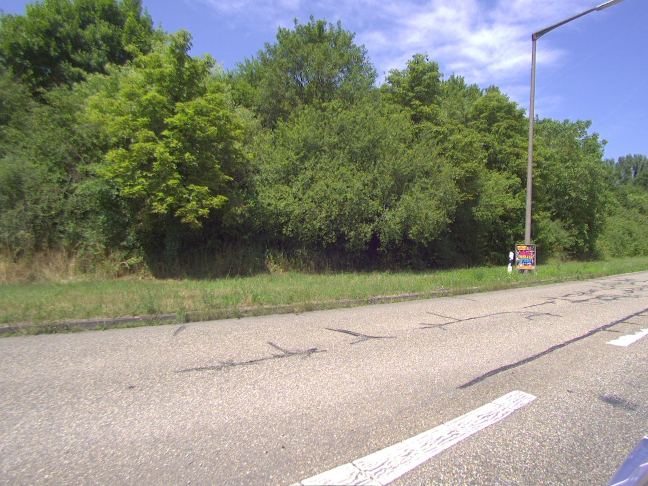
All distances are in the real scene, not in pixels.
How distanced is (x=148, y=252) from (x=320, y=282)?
6560mm

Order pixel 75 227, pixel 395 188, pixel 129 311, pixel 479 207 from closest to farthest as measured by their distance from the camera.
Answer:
pixel 129 311 < pixel 75 227 < pixel 395 188 < pixel 479 207

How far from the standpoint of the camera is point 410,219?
44.7 feet

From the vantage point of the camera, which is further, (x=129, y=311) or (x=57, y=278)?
(x=57, y=278)

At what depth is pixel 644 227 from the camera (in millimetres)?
47179

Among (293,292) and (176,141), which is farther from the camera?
(176,141)

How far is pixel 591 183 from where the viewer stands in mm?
27521

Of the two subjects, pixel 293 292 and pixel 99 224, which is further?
pixel 99 224

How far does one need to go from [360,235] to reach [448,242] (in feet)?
22.5

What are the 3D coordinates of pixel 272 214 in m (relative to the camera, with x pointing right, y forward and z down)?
(-1.89, 14.91, -1.01)

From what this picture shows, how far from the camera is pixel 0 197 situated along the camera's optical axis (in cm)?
1206

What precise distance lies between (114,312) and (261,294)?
101 inches

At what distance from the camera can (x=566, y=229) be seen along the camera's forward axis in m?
28.8

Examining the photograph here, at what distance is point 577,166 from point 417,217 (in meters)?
22.0

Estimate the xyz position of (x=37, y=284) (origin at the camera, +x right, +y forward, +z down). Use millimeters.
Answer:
(-7590, 10872, 1050)

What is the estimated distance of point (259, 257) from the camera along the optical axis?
1486cm

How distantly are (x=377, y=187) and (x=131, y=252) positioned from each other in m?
8.62

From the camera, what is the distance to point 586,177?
2868 cm

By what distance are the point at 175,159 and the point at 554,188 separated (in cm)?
3031

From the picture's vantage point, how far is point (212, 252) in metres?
15.0

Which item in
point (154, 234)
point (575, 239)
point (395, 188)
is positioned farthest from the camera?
point (575, 239)

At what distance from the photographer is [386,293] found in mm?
9641

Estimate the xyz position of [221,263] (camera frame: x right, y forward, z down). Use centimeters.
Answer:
(-359, 1424, 70)
